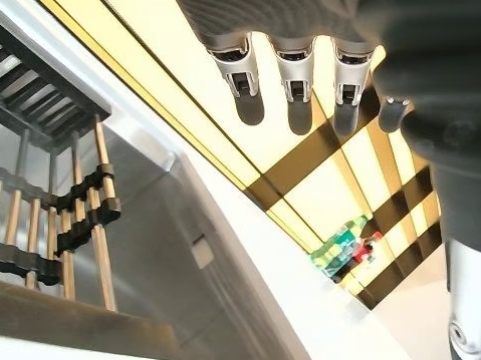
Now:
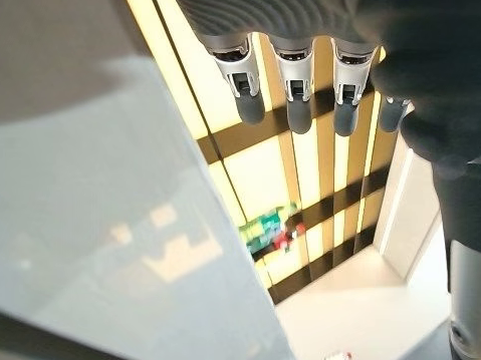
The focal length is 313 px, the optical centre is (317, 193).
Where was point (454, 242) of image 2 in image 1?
on the gripper
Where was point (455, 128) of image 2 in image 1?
on the gripper
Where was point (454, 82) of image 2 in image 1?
on the gripper
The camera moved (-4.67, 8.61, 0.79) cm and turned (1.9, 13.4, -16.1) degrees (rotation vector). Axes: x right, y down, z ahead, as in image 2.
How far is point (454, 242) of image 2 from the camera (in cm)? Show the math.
Same point in image 1: it moves with the camera, so can't triangulate
Depth by eye ≈ 10.1 cm
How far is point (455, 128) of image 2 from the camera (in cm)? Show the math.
Same point in image 1: it moves with the camera, so can't triangulate
Depth by eye ≈ 6.8 cm
